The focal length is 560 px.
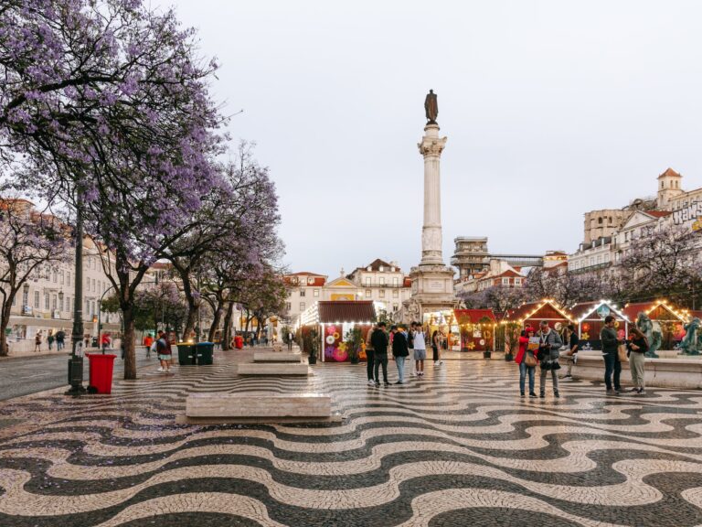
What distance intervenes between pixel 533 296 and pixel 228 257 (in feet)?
198

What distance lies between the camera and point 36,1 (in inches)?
300

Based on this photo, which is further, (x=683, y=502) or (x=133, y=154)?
(x=133, y=154)

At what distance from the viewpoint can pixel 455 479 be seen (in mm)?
5819

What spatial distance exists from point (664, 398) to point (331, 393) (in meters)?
7.56

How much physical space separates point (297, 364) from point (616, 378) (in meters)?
9.69

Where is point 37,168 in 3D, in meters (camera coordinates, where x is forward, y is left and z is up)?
(10.19, 5.88, 1.77)

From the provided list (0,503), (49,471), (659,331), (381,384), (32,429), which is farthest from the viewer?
(659,331)

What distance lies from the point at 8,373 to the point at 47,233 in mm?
14048

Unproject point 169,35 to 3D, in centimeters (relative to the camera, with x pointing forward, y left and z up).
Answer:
(890, 293, 368)

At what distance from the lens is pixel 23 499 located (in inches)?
198

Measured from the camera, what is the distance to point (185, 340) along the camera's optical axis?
26.5m

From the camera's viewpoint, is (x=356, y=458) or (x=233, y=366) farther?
(x=233, y=366)

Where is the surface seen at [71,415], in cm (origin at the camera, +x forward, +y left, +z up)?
(988, 506, -276)

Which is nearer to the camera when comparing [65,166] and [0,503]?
[0,503]

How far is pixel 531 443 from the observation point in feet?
25.3

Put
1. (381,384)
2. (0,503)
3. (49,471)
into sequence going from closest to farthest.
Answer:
(0,503) < (49,471) < (381,384)

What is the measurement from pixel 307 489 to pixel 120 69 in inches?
270

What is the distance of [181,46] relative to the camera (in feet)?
29.6

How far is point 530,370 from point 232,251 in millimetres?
12884

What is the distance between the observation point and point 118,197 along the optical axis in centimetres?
1024

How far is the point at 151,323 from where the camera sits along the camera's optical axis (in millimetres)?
75090

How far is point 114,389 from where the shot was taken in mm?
14691
